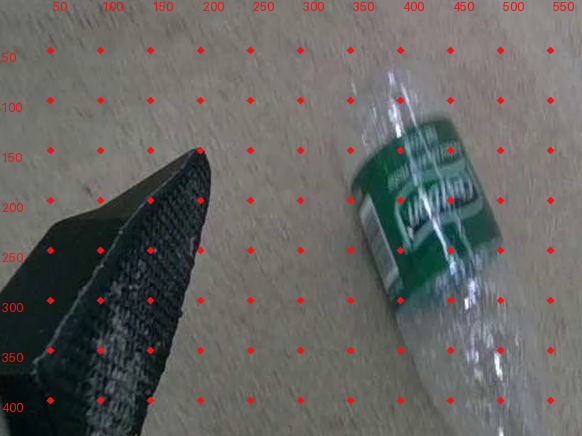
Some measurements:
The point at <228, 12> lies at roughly 33 cm from the camera.
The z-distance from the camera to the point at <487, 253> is 26 cm.
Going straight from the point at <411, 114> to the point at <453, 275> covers 6 cm.
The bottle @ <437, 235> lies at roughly 25 cm from the camera.
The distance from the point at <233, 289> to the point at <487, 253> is 11 cm.
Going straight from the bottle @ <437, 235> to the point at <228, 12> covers 15 cm.
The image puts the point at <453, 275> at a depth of 25 cm.
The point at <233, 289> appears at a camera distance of 27 cm.
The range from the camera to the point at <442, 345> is 26 cm.
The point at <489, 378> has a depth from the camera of 26 cm.
